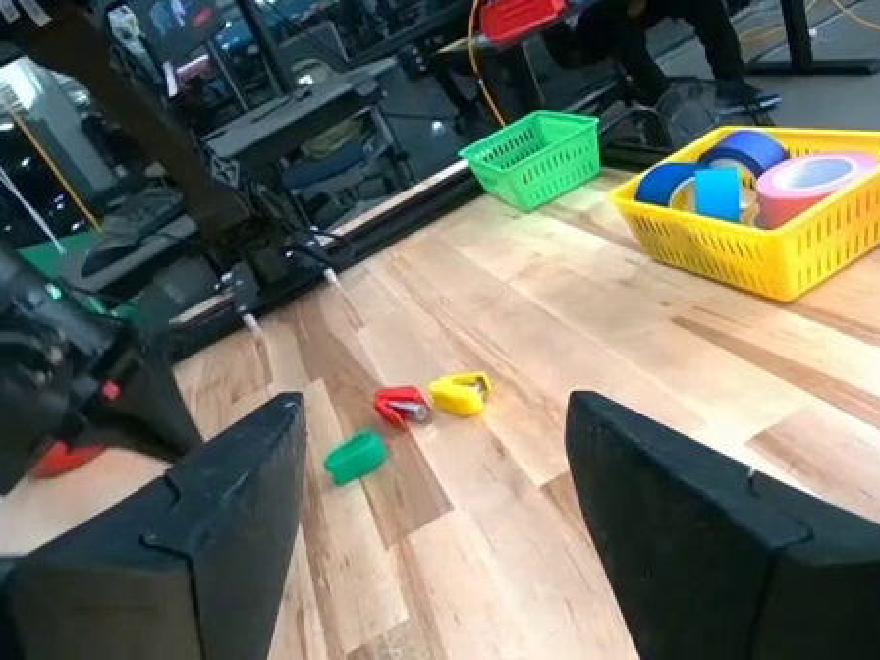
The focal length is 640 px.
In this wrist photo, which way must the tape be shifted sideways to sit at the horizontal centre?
Left

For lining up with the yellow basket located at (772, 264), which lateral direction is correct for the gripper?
Right

